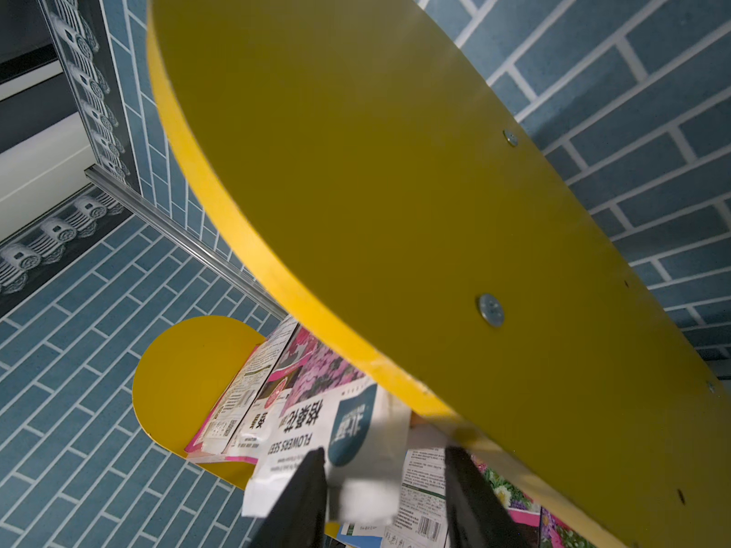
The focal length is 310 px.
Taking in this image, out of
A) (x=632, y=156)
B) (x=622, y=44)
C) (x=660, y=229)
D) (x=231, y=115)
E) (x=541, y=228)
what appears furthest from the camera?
(x=660, y=229)

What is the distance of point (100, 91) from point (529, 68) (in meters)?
0.659

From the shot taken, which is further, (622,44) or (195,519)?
(195,519)

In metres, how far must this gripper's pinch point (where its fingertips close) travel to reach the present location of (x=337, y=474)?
0.014

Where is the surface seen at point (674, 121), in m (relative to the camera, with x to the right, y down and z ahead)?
(0.245, -0.113, 0.238)

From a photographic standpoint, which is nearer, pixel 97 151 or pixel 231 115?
pixel 231 115

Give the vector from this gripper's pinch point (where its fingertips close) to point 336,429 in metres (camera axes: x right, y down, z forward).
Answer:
(-0.015, 0.001, 0.022)

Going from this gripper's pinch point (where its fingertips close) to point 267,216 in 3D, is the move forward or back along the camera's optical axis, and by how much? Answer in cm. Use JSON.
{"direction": "back", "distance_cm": 2.8}

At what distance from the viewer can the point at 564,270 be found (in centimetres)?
14.7

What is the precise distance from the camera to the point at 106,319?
69.9cm

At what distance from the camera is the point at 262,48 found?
84 millimetres

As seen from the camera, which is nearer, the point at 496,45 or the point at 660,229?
the point at 496,45

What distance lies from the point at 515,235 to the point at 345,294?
0.095m

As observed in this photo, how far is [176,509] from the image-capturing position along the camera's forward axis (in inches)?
26.20

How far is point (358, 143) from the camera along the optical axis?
0.092 meters

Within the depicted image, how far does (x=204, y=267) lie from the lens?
2.726 ft

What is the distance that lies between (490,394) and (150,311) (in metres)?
0.856

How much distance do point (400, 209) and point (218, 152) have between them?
0.049 meters

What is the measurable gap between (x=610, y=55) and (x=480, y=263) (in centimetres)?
24.3

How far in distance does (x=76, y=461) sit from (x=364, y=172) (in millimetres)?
853

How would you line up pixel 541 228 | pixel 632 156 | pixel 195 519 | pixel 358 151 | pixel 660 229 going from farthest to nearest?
1. pixel 195 519
2. pixel 660 229
3. pixel 632 156
4. pixel 541 228
5. pixel 358 151

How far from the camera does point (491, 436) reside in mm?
77

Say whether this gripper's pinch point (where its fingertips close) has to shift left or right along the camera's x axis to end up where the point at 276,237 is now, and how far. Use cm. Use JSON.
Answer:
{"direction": "left", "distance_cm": 2.2}

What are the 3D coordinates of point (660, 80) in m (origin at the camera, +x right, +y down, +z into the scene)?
(0.221, -0.135, 0.227)

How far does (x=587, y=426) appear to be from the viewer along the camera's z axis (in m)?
0.105

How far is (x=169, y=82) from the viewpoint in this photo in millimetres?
65

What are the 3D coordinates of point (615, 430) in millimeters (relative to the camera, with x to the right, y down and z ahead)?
(98, 57, 115)
